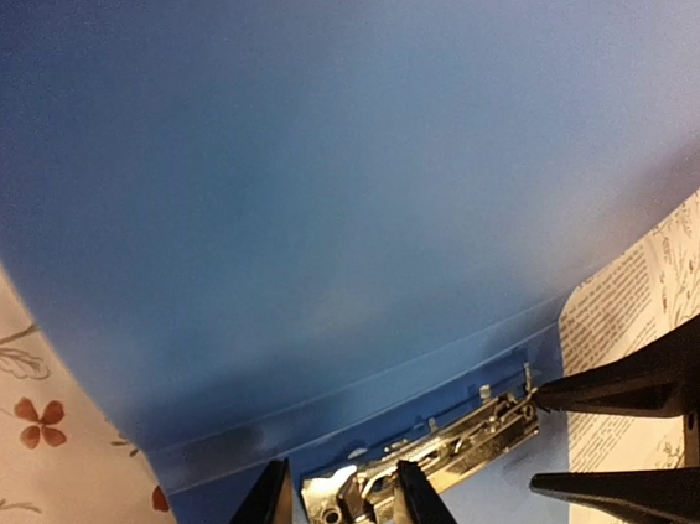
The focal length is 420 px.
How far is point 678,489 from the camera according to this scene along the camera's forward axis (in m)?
0.092

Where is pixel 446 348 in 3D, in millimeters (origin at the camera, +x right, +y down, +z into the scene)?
(31, 28, 132)

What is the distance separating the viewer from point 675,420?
0.249 meters

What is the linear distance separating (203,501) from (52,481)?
0.040m

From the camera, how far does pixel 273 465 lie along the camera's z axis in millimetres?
86

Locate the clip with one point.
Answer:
(419, 462)

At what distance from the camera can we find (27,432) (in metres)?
0.075

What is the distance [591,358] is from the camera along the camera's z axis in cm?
17.9

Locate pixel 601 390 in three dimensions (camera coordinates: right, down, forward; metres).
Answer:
(0.092, 0.047, 0.131)

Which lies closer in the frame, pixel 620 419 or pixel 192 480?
pixel 192 480

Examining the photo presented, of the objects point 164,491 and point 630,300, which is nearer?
point 164,491

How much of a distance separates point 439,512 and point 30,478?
0.095 m

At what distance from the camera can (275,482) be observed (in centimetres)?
8.0

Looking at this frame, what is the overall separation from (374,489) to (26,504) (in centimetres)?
9.8

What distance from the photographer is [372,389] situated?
0.392 feet

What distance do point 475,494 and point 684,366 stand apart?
0.089m

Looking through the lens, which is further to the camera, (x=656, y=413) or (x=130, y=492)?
(x=656, y=413)

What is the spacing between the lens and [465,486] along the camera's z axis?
0.442 ft
